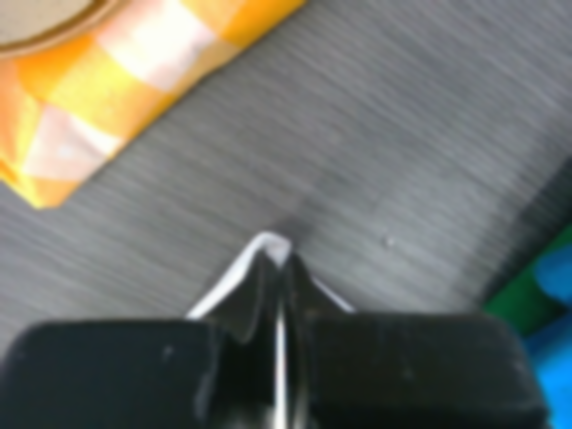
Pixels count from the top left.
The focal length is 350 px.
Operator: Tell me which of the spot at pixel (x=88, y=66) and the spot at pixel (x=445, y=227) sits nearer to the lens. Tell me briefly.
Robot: Going with the spot at pixel (x=88, y=66).
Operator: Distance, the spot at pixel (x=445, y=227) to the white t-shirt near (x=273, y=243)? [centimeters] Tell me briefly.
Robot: I get 7.4cm.
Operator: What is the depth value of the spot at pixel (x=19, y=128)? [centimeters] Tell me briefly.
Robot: Roughly 10.9cm.
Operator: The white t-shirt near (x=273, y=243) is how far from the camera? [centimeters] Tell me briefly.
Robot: It's about 14.7cm away.
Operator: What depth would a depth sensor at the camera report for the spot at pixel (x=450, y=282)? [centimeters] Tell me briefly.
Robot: Looks like 16.1cm.
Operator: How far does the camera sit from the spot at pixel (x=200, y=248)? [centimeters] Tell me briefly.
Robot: Estimated at 15.5cm.
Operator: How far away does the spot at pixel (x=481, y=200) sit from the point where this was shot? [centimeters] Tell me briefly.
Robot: The spot at pixel (x=481, y=200) sits about 14.5cm away.
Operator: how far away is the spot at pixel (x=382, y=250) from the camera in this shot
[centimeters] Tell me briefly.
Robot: 15.5cm or so.
